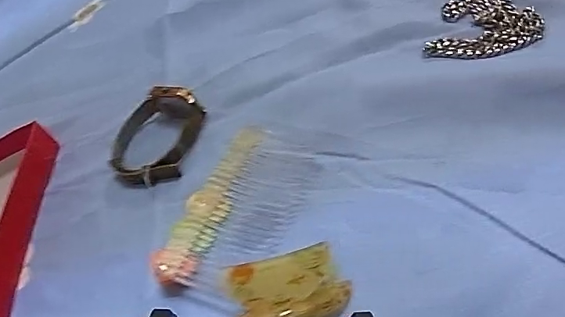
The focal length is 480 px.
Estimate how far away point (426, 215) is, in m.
0.175
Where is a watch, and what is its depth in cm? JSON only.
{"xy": [167, 101], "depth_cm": 27.9}
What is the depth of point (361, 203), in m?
0.193
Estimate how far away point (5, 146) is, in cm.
33.9
